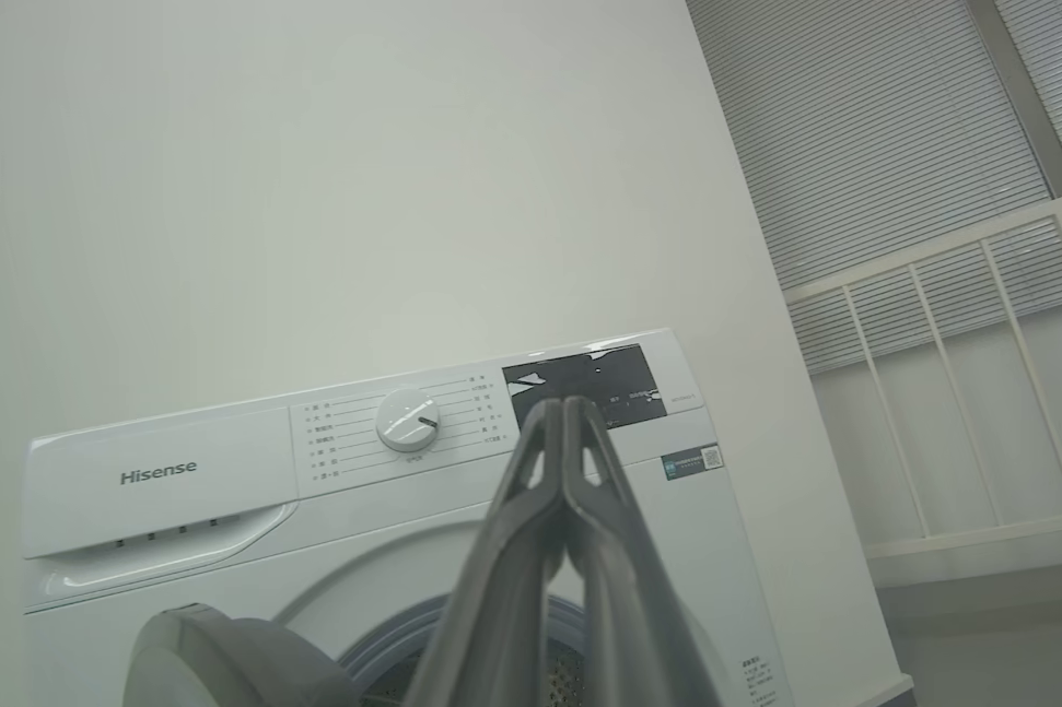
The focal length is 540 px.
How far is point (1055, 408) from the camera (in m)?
1.415
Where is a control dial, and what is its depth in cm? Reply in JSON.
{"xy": [406, 421], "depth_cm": 48.1}
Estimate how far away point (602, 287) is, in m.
1.221
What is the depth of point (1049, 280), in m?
1.389
